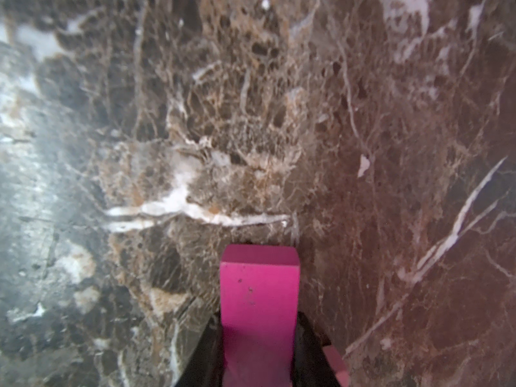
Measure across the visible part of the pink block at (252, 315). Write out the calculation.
Actual size ≈ 2.8 cm
Opposite edges: (221, 315), (296, 315)
Size in pixels = 296 − 221 = 75 px
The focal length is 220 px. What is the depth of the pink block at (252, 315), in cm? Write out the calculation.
Depth = focal length × actual size ÷ size in pixels = 220 × 2.8 ÷ 75 = 8.2 cm
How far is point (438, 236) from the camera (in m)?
0.118
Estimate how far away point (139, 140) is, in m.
0.076
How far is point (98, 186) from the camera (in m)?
0.077
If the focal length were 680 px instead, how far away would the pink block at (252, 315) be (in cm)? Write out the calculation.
Depth = focal length × actual size ÷ size in pixels = 680 × 2.8 ÷ 75 = 25.4 cm
